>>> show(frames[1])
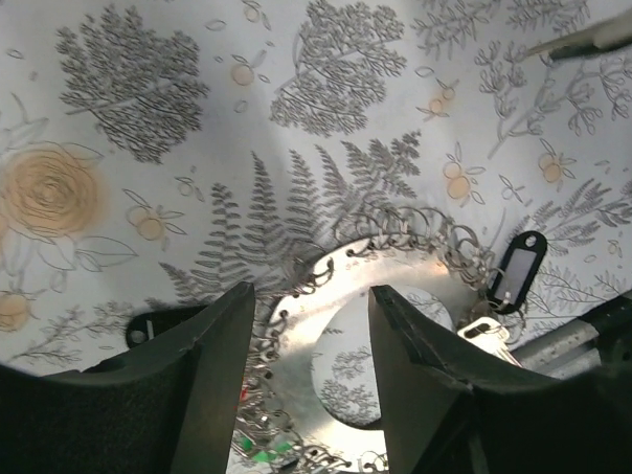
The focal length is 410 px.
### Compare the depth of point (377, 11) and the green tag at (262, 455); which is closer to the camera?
Point (377, 11).

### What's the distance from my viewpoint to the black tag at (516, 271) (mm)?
Approx. 218 mm.

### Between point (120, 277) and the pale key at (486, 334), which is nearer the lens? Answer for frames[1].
Point (120, 277).

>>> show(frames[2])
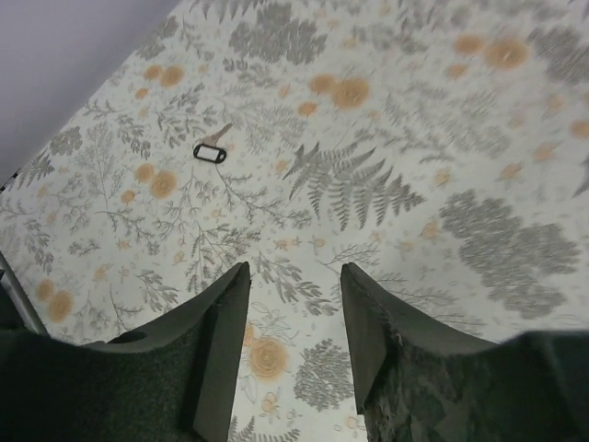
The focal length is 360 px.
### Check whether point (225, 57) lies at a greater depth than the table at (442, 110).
Yes.

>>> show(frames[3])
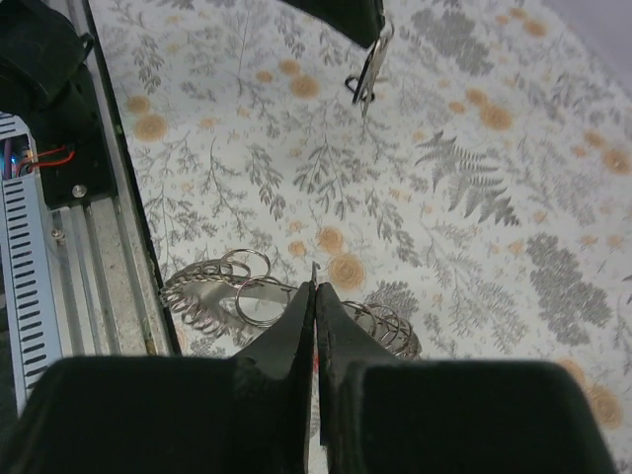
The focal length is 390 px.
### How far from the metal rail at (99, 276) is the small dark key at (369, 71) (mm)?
Approx. 326 mm.

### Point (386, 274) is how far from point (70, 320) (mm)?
Approx. 316 mm.

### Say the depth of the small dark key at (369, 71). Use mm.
Approx. 227 mm.

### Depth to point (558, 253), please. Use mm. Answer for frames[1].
Approx. 236 mm.

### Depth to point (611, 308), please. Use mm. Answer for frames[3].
Approx. 427 mm.

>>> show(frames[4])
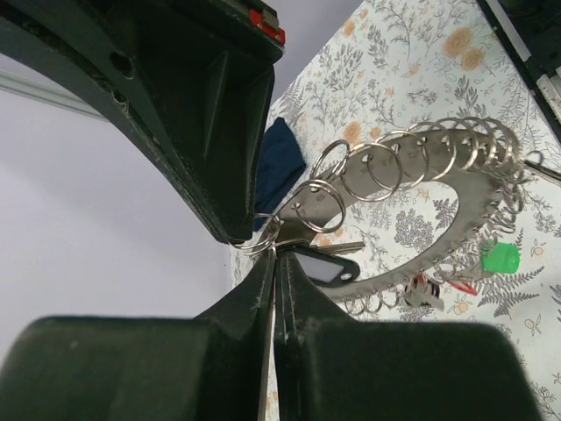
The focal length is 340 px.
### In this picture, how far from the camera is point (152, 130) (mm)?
Approx. 129 mm.

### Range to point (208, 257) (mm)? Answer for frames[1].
Approx. 195 mm.

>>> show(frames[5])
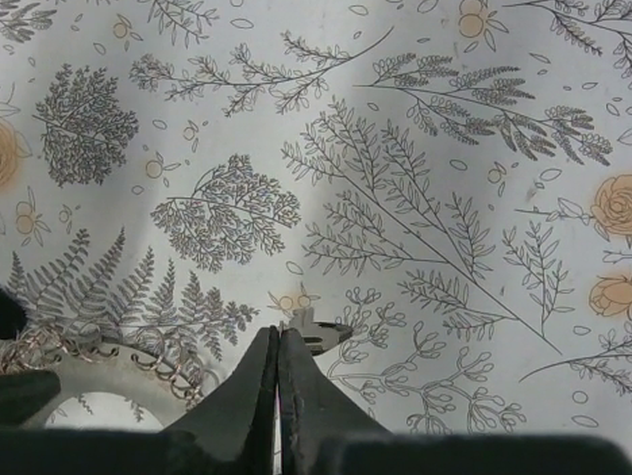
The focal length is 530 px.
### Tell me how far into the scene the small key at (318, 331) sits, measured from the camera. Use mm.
Approx. 254 mm.

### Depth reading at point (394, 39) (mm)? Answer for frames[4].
Approx. 554 mm.

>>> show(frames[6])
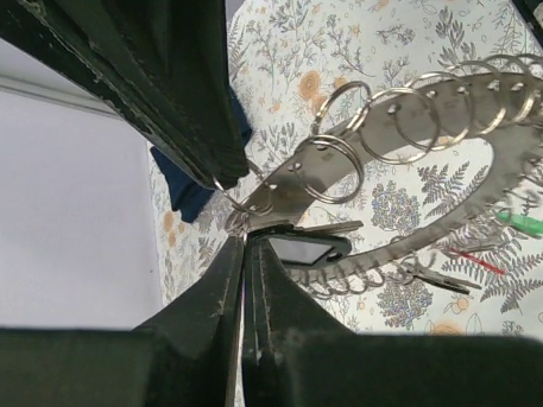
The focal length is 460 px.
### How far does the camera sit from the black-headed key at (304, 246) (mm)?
Approx. 166 mm.

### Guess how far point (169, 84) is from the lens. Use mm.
Approx. 127 mm.

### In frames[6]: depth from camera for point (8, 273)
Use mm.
Approx. 728 mm.

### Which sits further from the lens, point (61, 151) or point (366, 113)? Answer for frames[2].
Point (61, 151).

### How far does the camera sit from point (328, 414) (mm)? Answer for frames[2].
Approx. 325 mm.

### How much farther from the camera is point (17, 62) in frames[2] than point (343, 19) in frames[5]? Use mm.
286 mm.

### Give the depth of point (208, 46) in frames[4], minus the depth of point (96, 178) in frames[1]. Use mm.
-43 mm.

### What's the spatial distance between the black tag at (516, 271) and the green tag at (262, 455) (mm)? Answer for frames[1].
Approx. 170 mm.

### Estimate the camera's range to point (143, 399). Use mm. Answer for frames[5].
Approx. 268 mm.

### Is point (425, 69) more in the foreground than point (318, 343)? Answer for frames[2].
No.

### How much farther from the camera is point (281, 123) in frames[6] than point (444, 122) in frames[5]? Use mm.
403 mm.

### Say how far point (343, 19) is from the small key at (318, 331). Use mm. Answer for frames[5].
Approx. 147 mm.

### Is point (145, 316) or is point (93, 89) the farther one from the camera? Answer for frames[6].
Point (145, 316).

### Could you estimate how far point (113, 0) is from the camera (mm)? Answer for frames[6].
Approx. 117 mm.

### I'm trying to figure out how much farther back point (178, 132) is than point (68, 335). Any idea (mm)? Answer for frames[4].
Approx. 97 mm.

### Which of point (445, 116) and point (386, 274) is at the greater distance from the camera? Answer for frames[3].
Point (445, 116).

